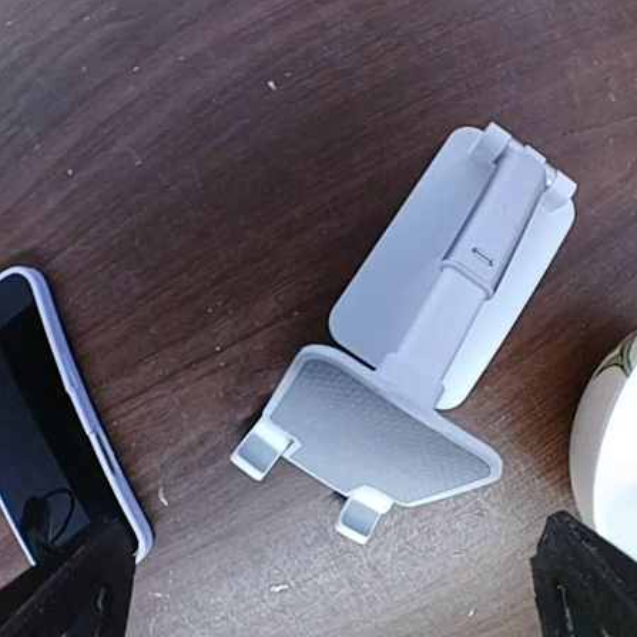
the white folding stand located at (436, 298) L-R distance from jaws (mm) = 34 to the right
the phone located at (34, 431) horizontal side vs hand = left
the white folding stand located at (436, 298) ahead of fingertips along the gripper's pointing direction (mm) = 79
